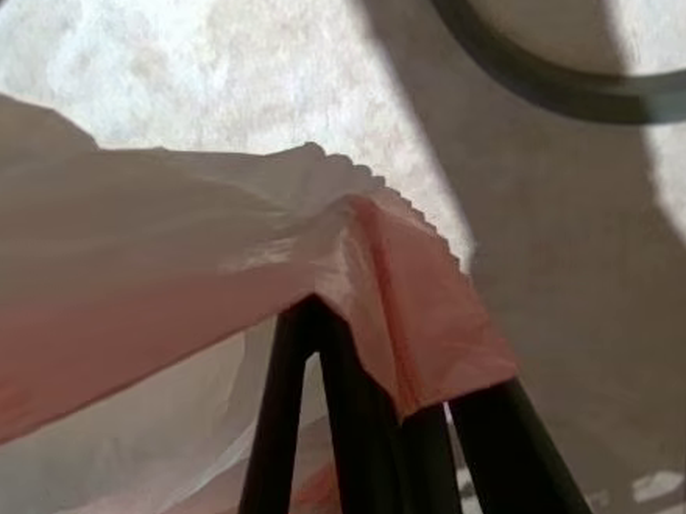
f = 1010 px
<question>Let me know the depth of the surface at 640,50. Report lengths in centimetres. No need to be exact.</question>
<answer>44</answer>
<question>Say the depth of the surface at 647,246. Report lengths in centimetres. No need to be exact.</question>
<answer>52</answer>
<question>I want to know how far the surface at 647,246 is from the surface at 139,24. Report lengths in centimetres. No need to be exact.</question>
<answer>28</answer>
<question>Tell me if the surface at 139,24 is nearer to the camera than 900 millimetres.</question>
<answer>Yes</answer>
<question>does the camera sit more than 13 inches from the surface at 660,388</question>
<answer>Yes</answer>
